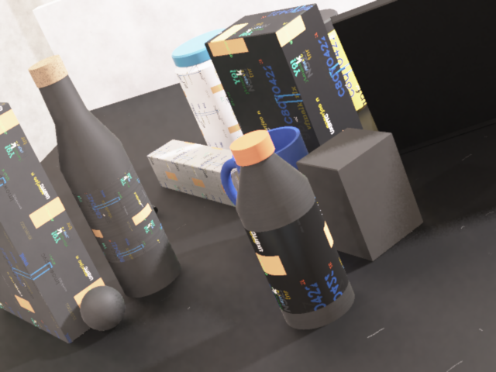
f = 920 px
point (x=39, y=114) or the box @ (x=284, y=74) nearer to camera The box @ (x=284, y=74)
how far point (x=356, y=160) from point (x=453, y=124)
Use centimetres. 19.9 centimeters
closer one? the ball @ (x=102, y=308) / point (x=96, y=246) The ball @ (x=102, y=308)
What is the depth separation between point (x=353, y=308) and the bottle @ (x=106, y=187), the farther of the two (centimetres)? 11.1 centimeters
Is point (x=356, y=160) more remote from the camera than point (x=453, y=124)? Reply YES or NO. NO
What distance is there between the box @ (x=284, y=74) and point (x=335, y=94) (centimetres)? 6.7 centimeters
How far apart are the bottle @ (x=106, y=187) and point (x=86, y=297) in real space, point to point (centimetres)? 9.9 centimeters
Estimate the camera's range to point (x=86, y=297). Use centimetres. 80.9 centimeters
